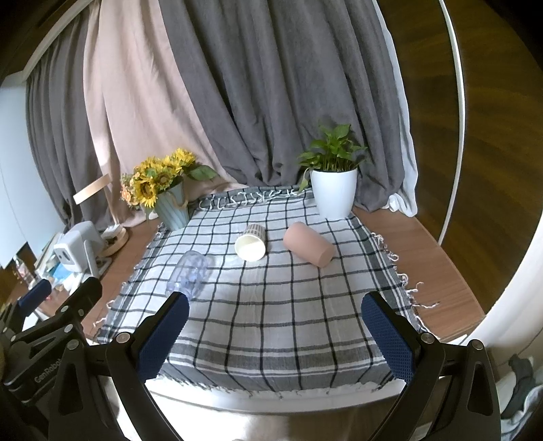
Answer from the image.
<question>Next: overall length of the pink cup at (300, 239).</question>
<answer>around 0.118 m</answer>
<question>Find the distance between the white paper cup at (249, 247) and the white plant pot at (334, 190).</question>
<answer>0.270 m or so.</answer>
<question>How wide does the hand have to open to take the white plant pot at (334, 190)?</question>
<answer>Close to 0.119 m.</answer>
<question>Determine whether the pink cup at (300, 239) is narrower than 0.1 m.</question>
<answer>Yep.</answer>
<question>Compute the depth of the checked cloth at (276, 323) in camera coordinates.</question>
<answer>Estimated at 0.351 m.</answer>
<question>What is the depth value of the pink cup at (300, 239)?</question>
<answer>Roughly 0.456 m.</answer>
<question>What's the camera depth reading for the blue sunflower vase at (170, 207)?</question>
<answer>It's about 0.637 m away.</answer>
